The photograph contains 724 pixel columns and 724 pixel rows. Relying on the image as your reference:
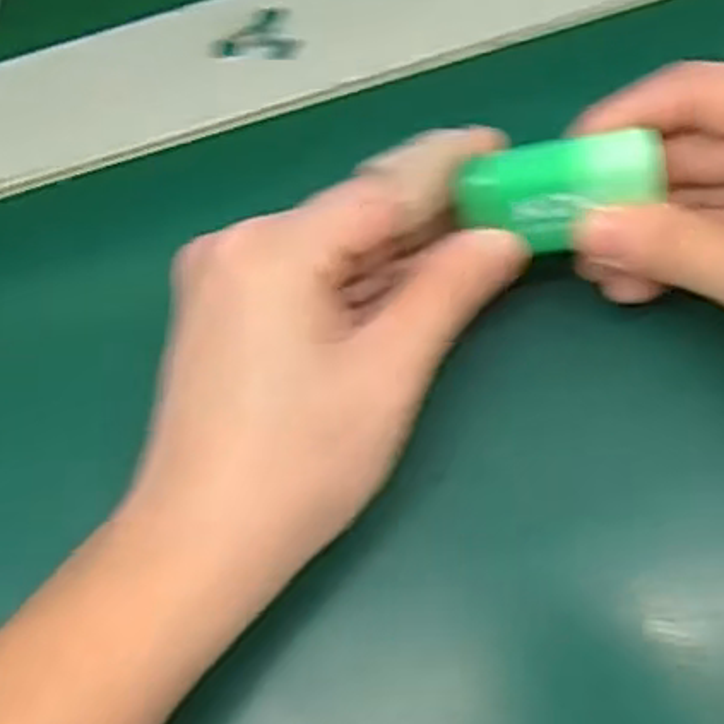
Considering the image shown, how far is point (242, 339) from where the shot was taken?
9.88 inches

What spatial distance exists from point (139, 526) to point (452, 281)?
94 mm

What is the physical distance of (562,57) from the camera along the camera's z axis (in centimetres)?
36.9

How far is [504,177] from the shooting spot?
273 millimetres

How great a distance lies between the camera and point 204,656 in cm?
25.3

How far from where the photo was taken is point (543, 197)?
0.277 metres

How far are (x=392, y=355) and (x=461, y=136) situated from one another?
0.065 metres

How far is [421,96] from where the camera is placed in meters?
0.370

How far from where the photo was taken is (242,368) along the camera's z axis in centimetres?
25.0

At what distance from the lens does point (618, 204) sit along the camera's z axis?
27.1cm

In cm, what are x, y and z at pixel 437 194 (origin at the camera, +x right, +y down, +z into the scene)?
(2.0, -4.4, 27.3)

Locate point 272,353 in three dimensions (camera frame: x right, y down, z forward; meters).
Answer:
(-0.020, -0.003, 0.248)

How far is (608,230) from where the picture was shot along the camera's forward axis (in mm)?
270

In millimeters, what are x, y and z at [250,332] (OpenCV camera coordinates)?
(-25, -8, 250)
